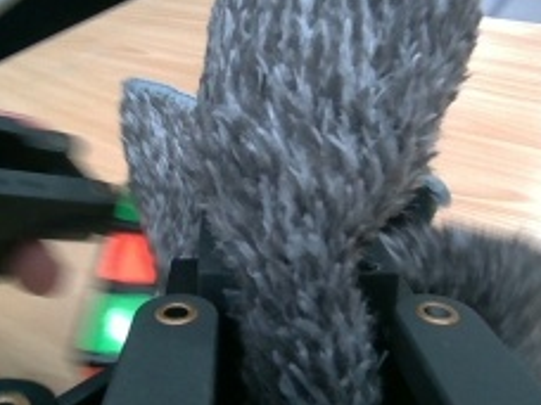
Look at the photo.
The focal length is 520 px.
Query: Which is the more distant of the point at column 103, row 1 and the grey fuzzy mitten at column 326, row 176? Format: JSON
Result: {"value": "point at column 103, row 1"}
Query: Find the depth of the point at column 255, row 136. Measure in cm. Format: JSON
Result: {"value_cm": 7.4}
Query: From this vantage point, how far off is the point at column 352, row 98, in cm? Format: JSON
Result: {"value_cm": 7.3}
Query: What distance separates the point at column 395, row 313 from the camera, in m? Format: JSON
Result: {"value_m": 0.076}
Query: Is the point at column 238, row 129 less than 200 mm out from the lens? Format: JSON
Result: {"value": true}
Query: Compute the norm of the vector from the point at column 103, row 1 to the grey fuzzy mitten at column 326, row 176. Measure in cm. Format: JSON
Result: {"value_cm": 134.4}
